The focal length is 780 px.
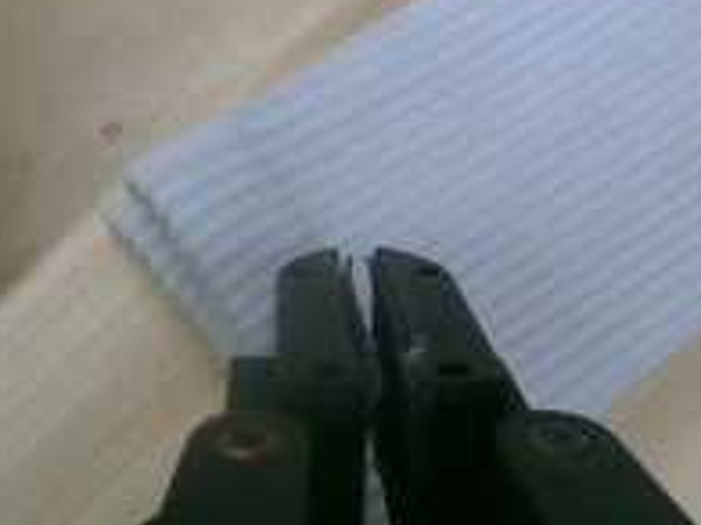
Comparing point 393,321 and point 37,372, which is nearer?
point 393,321

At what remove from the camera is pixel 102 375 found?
123mm

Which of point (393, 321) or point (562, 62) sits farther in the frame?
point (562, 62)

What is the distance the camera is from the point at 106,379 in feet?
0.403

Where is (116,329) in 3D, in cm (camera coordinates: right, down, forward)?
(-3.8, 1.1, 12.4)

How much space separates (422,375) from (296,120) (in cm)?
6.3

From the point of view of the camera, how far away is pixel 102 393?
0.122 metres

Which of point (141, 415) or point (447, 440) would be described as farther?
point (141, 415)

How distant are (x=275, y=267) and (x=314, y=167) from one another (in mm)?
17

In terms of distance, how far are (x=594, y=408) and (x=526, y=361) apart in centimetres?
1.5

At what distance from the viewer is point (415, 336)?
0.075 meters

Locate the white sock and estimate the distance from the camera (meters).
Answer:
(598, 142), 0.131 meters

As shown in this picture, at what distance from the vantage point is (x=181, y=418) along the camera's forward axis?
125 mm

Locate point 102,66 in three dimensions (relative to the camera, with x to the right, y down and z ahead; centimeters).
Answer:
(-4.2, -3.3, 12.8)

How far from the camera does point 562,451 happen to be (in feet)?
0.199

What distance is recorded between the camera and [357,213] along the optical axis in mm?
118

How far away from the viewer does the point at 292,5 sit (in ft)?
0.447
